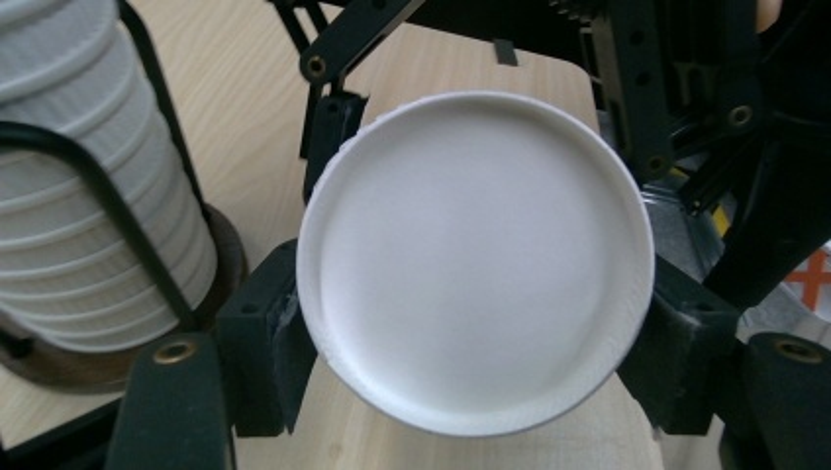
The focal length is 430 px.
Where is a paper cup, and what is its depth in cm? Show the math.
Location: (475, 249)
Edge pixels: (298, 264), (651, 264)
Size in the image = 651 − 298 = 353 px
Actual size ≈ 5.8 cm
Depth = focal length × actual size ÷ size in the image = 430 × 5.8 ÷ 353 = 7.1 cm
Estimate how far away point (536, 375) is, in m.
0.07
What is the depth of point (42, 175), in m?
0.11
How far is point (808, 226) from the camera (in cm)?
36.9
